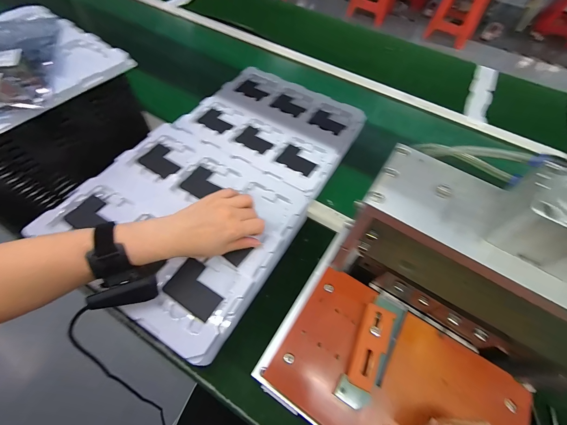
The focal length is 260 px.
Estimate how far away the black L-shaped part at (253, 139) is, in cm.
52.9
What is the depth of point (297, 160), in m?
0.504
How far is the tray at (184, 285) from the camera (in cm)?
40.8
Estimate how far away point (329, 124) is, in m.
0.570
